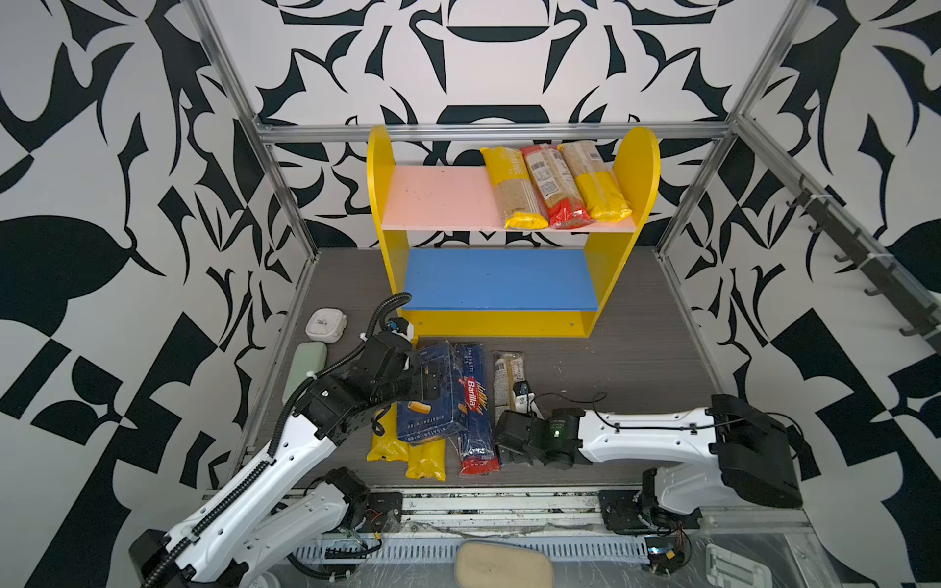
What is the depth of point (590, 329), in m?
0.99
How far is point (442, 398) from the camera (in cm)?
79.3
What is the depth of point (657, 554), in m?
0.72
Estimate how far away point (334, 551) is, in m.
0.74
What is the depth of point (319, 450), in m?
0.47
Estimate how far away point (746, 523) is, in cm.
73.8
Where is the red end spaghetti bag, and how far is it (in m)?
(557, 187), 0.729 m
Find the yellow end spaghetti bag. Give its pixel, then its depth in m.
(604, 196), 0.719 m
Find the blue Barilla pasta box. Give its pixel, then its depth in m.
(433, 420), 0.770 m
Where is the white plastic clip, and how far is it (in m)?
(725, 568), 0.677 m
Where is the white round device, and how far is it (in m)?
(324, 325), 1.001 m
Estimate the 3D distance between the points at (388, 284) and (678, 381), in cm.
76.4
